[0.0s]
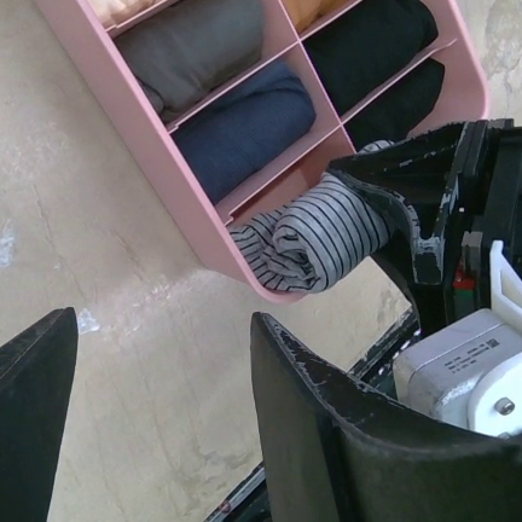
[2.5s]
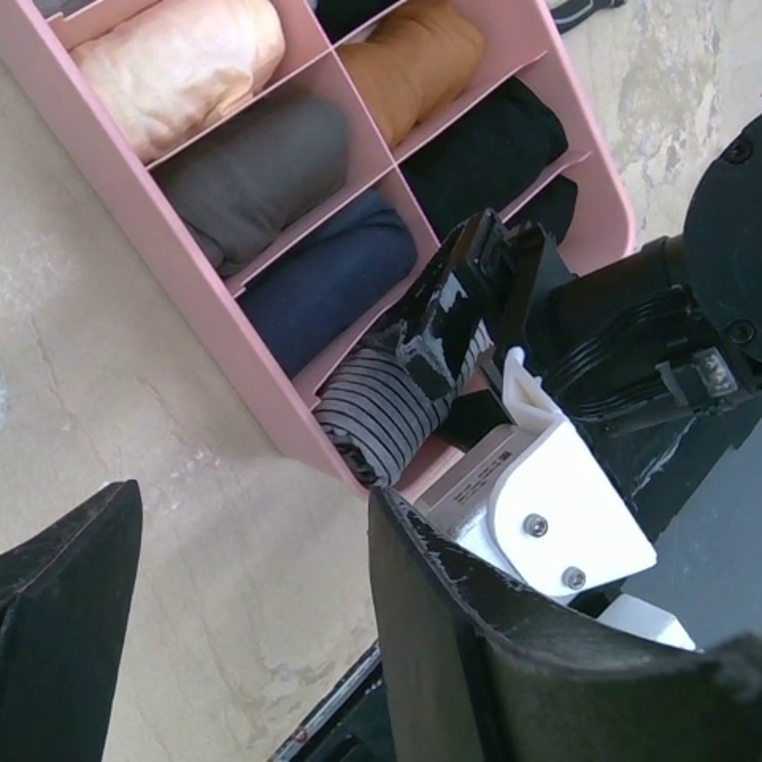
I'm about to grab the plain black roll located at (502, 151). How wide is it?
approximately 51 millimetres

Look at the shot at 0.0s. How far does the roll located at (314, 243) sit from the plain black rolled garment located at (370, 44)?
approximately 165 millimetres

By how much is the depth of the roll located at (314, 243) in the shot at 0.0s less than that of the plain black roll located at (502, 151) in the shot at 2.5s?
90 millimetres

